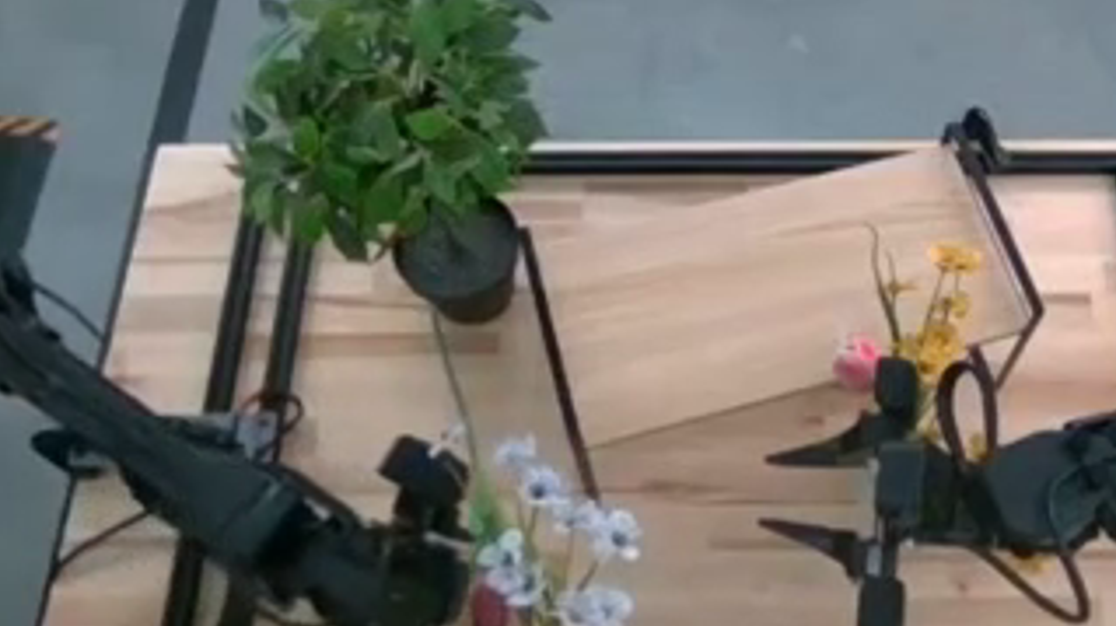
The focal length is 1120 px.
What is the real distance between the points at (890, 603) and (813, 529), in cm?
7.3
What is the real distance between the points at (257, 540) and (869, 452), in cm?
41.7
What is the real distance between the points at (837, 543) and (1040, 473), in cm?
15.1
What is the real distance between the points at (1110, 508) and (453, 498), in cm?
49.4
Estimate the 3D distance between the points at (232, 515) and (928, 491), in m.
0.453
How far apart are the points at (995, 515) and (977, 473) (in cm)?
2.9
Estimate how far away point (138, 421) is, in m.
0.720
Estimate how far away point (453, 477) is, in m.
0.885
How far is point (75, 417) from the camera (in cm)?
70.2
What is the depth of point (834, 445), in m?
0.764
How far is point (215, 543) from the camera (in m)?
0.730
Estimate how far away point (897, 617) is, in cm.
70.5
